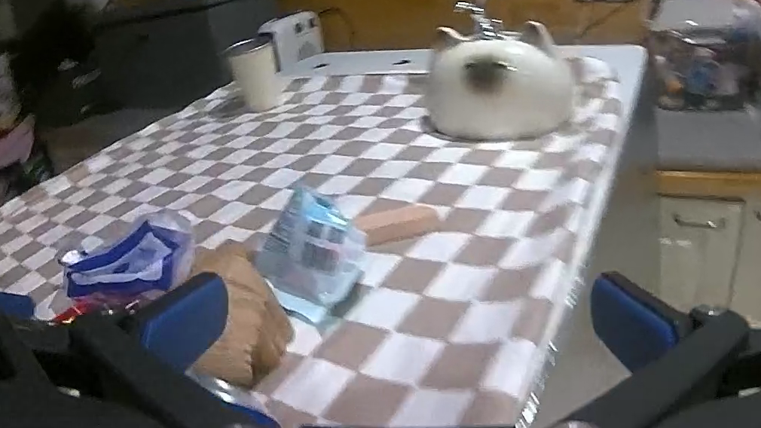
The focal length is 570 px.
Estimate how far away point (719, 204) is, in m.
0.933
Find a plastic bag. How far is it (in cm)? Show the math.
Pixel: (311, 256)
Opposite edges: (292, 295), (339, 211)
Apparent size = √((339 − 292)² + (295 − 211)²) = 96 px
True size ≈ 6.9 cm
Distance = focal length × true size / apparent size = 570 × 6.9 / 96 = 41.0 cm
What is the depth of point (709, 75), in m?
1.073
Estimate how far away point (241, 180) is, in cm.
60.8
